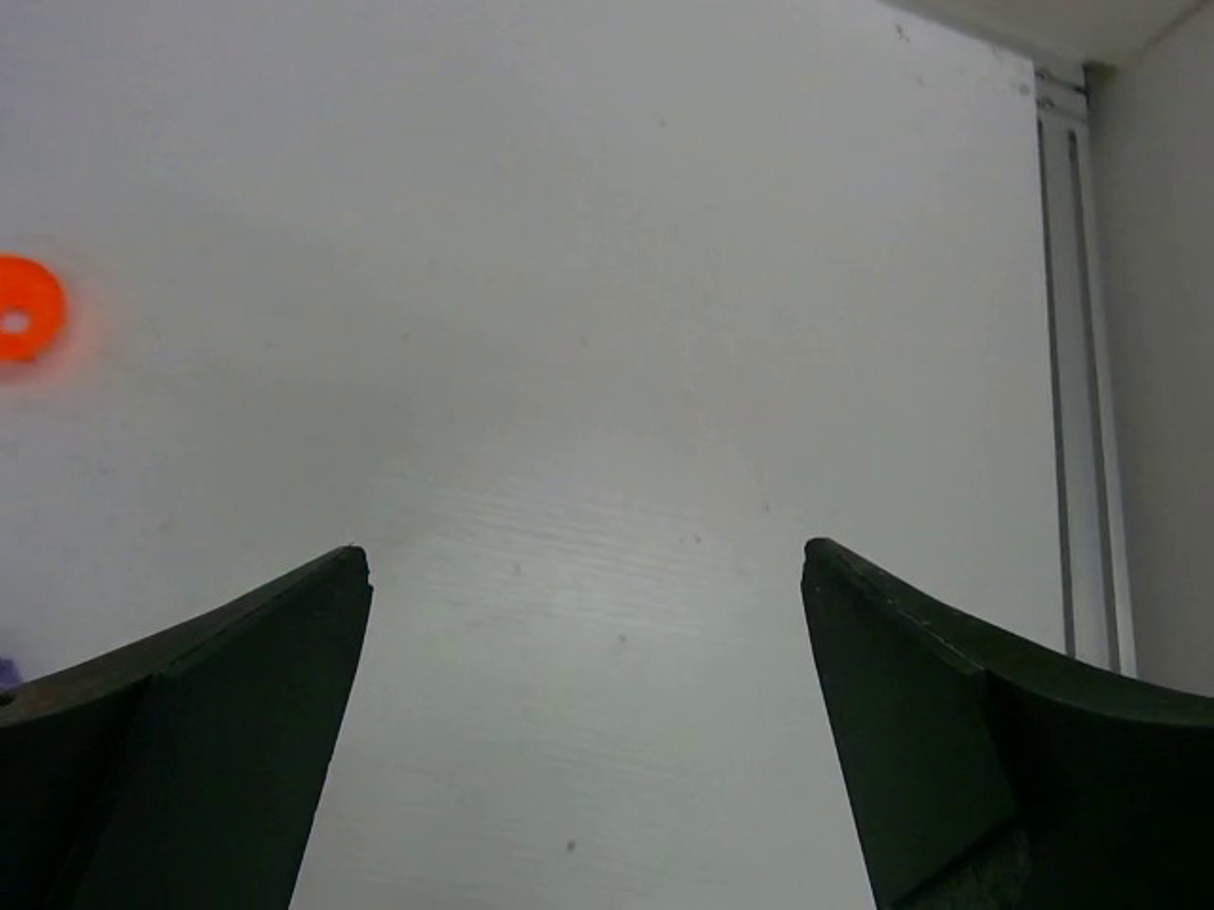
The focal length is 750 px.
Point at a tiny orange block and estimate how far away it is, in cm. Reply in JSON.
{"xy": [31, 292], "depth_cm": 29.7}
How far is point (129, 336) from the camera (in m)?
0.318
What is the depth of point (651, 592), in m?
0.343
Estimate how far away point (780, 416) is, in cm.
38.8
